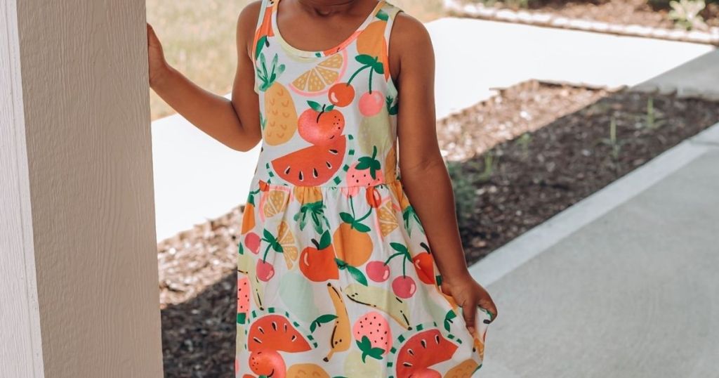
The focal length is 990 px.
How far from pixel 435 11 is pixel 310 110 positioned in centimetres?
690

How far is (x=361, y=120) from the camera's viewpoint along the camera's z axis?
1.78m

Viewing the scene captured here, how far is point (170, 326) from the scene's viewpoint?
341 cm

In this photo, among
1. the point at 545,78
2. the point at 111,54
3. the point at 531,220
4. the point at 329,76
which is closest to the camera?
the point at 111,54

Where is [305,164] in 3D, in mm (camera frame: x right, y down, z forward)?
(-98, -44, 1809)

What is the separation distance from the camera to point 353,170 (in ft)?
5.89

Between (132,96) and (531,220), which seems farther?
(531,220)

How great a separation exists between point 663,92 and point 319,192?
5183 millimetres

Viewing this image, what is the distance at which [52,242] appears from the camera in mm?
1427

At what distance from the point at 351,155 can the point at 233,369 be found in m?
1.54

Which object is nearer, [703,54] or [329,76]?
[329,76]

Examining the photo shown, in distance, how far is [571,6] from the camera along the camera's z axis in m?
9.00

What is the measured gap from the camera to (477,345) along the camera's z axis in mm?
1933

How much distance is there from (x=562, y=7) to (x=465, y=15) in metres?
1.04

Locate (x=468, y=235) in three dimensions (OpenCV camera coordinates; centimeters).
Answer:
(48, 20, 432)

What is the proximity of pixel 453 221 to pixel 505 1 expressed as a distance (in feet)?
24.4

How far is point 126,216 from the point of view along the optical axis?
1.54 m

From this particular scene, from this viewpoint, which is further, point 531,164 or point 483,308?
point 531,164

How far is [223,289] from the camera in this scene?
368 cm

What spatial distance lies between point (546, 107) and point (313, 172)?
4673 millimetres

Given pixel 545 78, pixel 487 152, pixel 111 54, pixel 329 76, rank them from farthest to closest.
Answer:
pixel 545 78, pixel 487 152, pixel 329 76, pixel 111 54

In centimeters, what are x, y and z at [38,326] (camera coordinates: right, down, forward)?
(-46, 20, 143)

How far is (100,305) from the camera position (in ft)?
4.99
